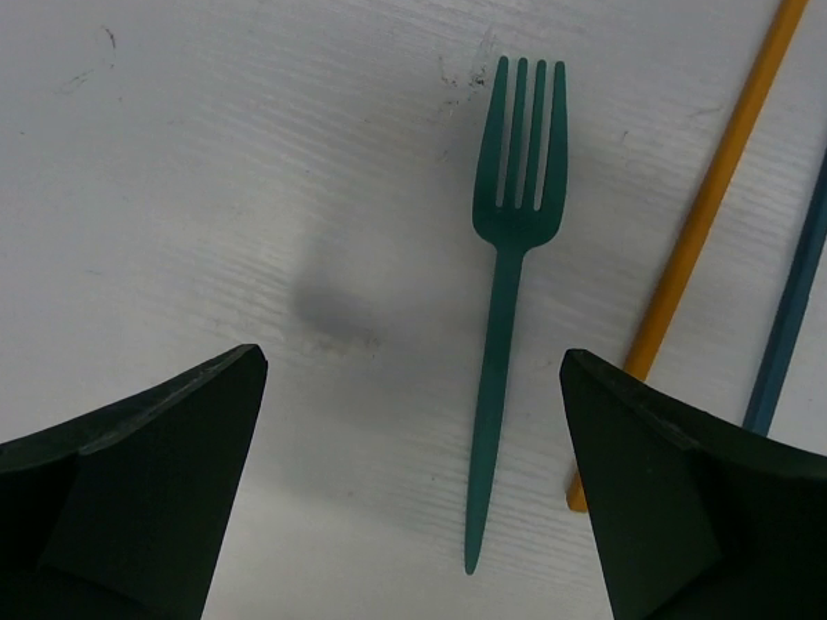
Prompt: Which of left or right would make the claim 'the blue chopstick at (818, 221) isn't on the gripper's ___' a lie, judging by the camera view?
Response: right

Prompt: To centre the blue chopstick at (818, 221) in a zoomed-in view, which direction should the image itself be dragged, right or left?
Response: left

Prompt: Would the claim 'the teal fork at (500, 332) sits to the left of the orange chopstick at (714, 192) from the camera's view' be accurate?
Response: yes

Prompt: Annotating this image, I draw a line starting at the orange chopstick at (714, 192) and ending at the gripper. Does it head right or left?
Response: left

